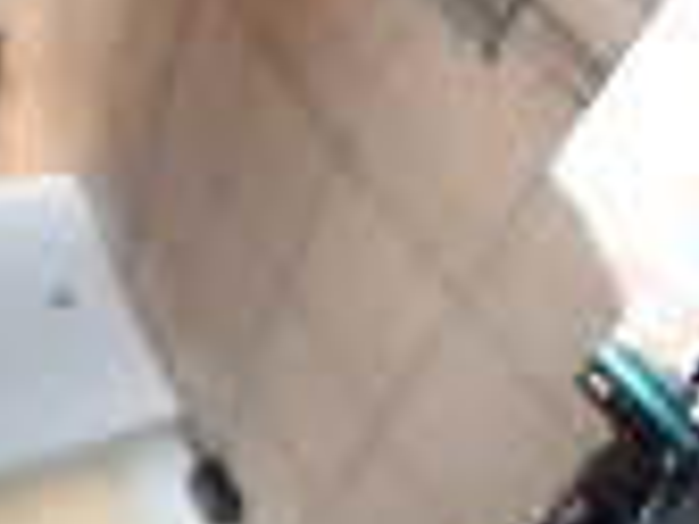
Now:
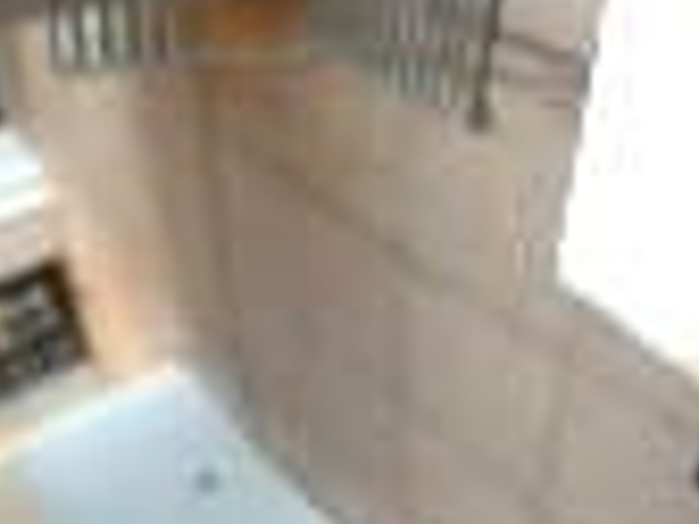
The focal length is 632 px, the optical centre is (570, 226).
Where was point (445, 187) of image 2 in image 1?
[415, 106]
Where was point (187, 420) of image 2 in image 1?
[63, 233]
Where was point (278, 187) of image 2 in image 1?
[252, 46]
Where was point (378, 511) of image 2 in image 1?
[217, 384]
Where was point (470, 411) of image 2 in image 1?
[348, 317]
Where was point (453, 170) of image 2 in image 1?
[431, 93]
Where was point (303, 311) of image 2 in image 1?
[225, 170]
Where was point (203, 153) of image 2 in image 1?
out of view
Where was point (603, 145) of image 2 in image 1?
[628, 85]
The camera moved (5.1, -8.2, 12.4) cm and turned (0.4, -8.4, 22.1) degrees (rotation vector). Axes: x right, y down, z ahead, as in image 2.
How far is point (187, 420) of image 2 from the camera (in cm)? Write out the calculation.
In image 1: (63, 233)
Lens distortion: too large to triangulate
Estimated depth ≈ 356.6 cm
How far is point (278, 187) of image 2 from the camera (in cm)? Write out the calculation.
In image 1: (252, 46)
Lens distortion: too large to triangulate
Estimated depth ≈ 225.7 cm
